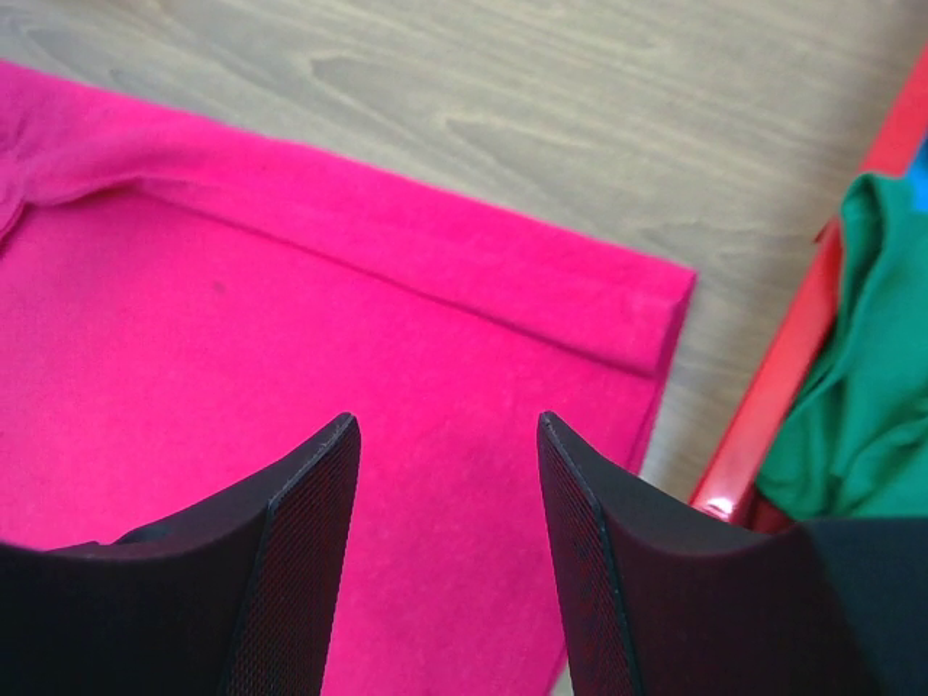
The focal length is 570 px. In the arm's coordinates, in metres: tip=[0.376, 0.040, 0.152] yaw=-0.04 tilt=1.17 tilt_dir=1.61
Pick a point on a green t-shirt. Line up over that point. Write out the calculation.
Green t-shirt: at (848, 453)
Where the gripper would land: (504, 470)
Offset right in the image ~ 0.129 m
Offset up in the image ~ -0.003 m
Image right, in the arm's axes = (cos(yaw), sin(yaw)) = (cos(-0.04), sin(-0.04)) = (0.999, -0.040)
Image up, in the arm's axes = (-sin(yaw), cos(yaw)) = (0.040, 0.999)
Move = offset right * image right + offset up * image up = 0.129 * (0.999, -0.040) + (-0.003) * (0.040, 0.999) = (0.129, -0.008) m
Goal = tip + move = (0.376, 0.040) + (0.129, -0.008) = (0.505, 0.032) m
Distance to move = sqrt(0.129**2 + (-0.008)**2) = 0.129 m
Lined up before the move (within 0.02 m)? 0.129 >= 0.02, so no
